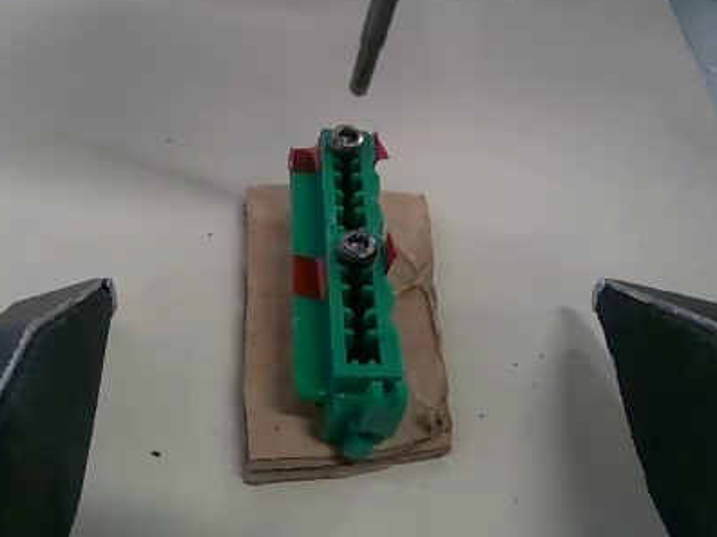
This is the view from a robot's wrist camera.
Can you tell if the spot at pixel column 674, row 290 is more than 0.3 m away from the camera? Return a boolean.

false

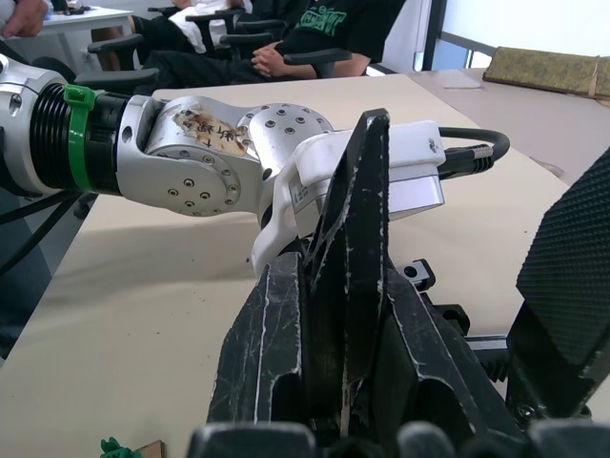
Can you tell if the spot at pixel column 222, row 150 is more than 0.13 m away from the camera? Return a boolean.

true

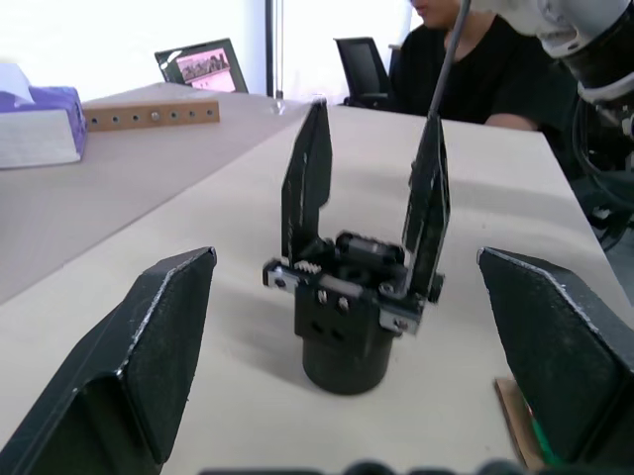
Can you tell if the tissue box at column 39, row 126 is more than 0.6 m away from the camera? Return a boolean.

false

